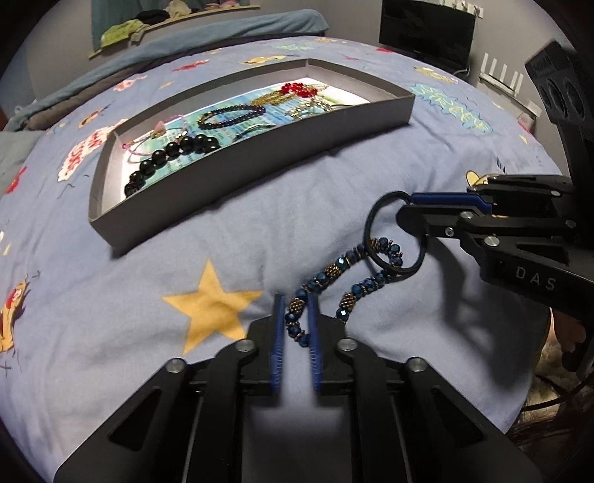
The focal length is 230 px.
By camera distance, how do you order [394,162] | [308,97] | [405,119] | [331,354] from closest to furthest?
[331,354] → [394,162] → [405,119] → [308,97]

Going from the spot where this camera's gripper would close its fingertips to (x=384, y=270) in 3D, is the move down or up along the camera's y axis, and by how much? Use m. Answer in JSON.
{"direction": "up", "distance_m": 0.022}

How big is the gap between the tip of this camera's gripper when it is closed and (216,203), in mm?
80

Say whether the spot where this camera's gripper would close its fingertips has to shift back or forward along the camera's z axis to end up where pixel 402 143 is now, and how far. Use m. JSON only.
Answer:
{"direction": "forward", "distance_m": 0.038}

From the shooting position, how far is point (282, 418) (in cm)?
8.0

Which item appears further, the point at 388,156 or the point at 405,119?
the point at 405,119

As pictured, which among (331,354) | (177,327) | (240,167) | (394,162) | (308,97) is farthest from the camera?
(308,97)

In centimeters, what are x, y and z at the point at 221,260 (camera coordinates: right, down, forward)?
(-3.9, 0.8, 11.6)

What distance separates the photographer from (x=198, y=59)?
558 mm

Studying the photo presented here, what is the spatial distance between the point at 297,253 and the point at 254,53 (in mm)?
707

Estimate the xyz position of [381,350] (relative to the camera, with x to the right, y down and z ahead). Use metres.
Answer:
(0.041, 0.050, 0.096)

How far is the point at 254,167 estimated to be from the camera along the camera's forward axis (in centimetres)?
13.9

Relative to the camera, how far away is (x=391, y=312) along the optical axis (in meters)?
0.104

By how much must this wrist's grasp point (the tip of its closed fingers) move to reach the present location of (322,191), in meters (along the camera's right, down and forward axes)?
(0.016, -0.069, 0.008)

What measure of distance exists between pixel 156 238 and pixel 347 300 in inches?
4.54

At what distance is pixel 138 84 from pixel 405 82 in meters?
0.753

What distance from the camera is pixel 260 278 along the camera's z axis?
0.367 feet

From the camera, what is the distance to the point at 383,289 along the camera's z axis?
0.109m

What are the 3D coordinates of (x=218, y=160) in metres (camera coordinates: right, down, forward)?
(-0.045, -0.049, 0.120)

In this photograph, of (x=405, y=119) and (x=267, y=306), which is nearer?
(x=267, y=306)

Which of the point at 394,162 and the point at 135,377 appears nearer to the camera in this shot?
the point at 135,377

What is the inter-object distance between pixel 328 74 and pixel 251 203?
252mm

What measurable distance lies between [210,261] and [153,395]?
7.5 cm

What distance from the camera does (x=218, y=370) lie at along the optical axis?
2.52 inches

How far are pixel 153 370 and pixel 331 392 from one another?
0.084m

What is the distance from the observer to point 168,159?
0.175 meters

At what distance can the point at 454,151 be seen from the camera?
0.547ft
